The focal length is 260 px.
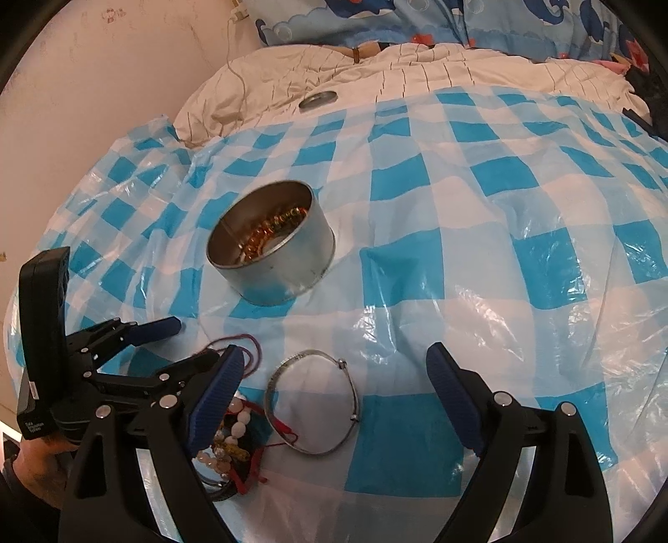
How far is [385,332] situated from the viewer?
0.15m

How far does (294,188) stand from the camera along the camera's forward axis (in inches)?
8.23

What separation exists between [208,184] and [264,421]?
34.1cm

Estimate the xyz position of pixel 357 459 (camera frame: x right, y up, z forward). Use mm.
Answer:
(11, -92, 109)

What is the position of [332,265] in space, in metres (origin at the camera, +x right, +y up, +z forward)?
(-0.002, 0.011, 0.197)

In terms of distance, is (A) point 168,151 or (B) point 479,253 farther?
(A) point 168,151

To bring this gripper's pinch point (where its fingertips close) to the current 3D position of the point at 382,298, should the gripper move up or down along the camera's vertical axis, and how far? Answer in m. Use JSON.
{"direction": "up", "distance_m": 0.025}

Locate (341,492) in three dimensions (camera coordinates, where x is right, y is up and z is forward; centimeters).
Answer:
(0.3, -10.8, 9.8)

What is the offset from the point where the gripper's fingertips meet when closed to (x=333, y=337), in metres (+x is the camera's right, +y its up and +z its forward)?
(-0.002, 0.000, 0.031)

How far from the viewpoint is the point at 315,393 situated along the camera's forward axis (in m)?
0.14

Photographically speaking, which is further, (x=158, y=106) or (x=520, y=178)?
(x=158, y=106)

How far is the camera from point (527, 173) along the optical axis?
17.1 centimetres

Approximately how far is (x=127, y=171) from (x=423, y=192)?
1.902 feet

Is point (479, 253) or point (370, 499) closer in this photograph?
point (370, 499)

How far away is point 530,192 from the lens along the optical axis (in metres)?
0.16

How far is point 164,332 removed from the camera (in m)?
0.20

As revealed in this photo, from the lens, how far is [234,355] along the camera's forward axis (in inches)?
4.03

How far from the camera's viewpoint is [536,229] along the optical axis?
14.1 centimetres

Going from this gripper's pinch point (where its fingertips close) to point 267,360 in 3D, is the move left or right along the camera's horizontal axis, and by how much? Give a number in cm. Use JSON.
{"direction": "left", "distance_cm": 4.8}

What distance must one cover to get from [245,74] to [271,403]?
0.96 metres

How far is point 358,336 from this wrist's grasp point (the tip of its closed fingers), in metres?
0.03

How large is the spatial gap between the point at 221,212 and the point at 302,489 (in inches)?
11.60

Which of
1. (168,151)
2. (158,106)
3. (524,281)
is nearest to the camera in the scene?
(524,281)

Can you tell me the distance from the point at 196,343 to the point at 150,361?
5.7 centimetres

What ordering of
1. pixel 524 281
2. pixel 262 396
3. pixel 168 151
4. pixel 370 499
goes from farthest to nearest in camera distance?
pixel 168 151 → pixel 262 396 → pixel 524 281 → pixel 370 499

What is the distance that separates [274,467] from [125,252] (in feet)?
1.31

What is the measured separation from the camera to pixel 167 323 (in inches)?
8.04
